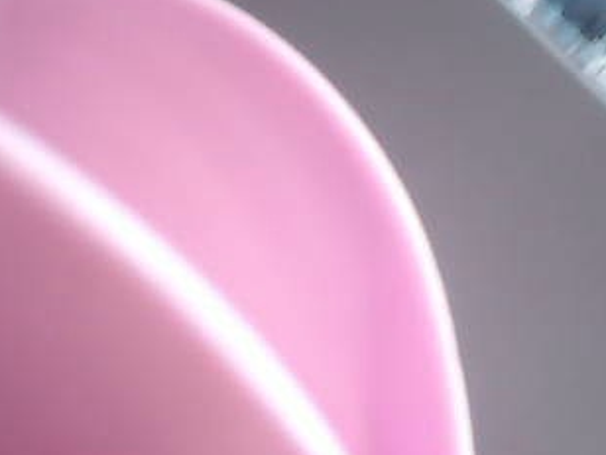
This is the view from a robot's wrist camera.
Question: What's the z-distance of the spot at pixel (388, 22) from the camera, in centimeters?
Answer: Roughly 53.0 centimeters from the viewpoint.

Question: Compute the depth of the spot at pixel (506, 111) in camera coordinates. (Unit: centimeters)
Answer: Maybe 52.3 centimeters.

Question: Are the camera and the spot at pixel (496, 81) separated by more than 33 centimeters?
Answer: yes

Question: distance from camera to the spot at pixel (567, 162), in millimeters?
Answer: I'd estimate 520 millimeters.

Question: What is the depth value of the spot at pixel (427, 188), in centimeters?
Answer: It's roughly 56.0 centimeters from the lens.

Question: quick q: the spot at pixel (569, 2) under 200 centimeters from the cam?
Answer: no

